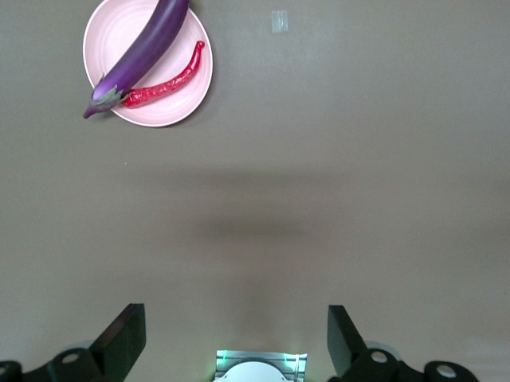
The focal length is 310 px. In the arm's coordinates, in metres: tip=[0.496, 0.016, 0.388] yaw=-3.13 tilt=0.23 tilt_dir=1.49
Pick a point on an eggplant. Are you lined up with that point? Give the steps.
Eggplant: at (158, 35)
Going straight down, the gripper lands at: (255, 158)
Error right in the picture ≈ -0.135 m
Error up in the picture ≈ 0.192 m
Picture right, in the arm's axes = (cos(yaw), sin(yaw)) = (cos(-3.13), sin(-3.13)) = (-1.000, -0.012)
Picture up, in the arm's axes = (-sin(yaw), cos(yaw)) = (0.012, -1.000)
Move = error right × picture right + error up × picture up = -0.135 × (-1.000, -0.012) + 0.192 × (0.012, -1.000) = (0.137, -0.190) m
Target = tip + move = (0.496, 0.016) + (0.137, -0.190) = (0.633, -0.174) m
Length of the move = √(0.137² + (-0.190)²) = 0.234 m
Lined up (within 0.02 m)? 0.234 ≥ 0.02, so no
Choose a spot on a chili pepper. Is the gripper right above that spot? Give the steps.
Chili pepper: at (142, 95)
Going straight down, the gripper lands at: (255, 158)
Error right in the picture ≈ -0.177 m
Error up in the picture ≈ 0.109 m
Picture right, in the arm's axes = (cos(yaw), sin(yaw)) = (cos(-3.13), sin(-3.13)) = (-1.000, -0.012)
Picture up, in the arm's axes = (-sin(yaw), cos(yaw)) = (0.012, -1.000)
Move = error right × picture right + error up × picture up = -0.177 × (-1.000, -0.012) + 0.109 × (0.012, -1.000) = (0.178, -0.107) m
Target = tip + move = (0.496, 0.016) + (0.178, -0.107) = (0.674, -0.091) m
Length of the move = √(0.178² + (-0.107)²) = 0.208 m
Lined up (within 0.02 m)? 0.208 ≥ 0.02, so no
